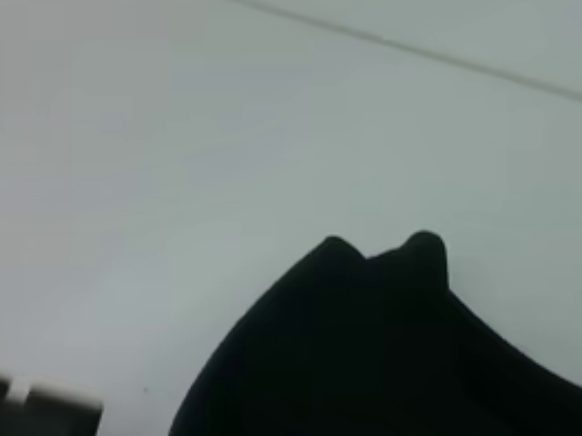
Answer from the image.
Looking at the spot at (335, 341) and the spot at (293, 36), what sits nearer the lens is the spot at (335, 341).
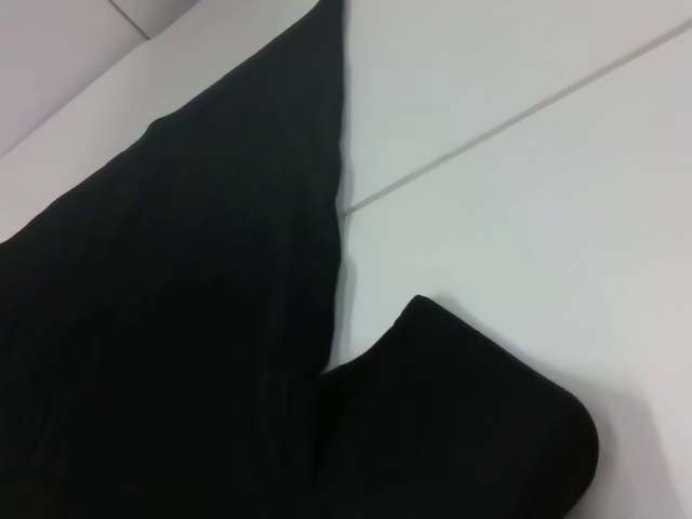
Looking at the spot at (328, 413) and the spot at (32, 230), what sits nearer the lens is the spot at (328, 413).
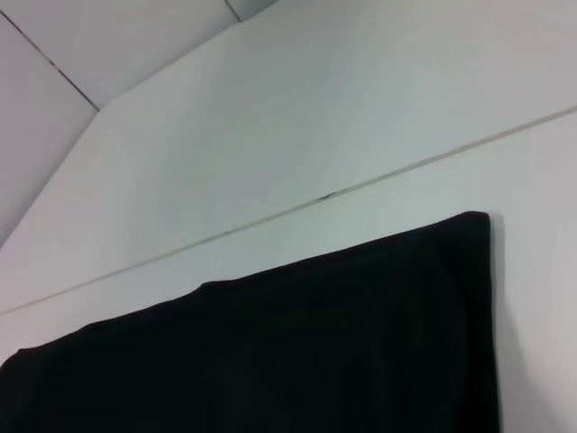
Looking at the spot at (320, 106) and the spot at (26, 205), what sits nearer the lens is the spot at (320, 106).
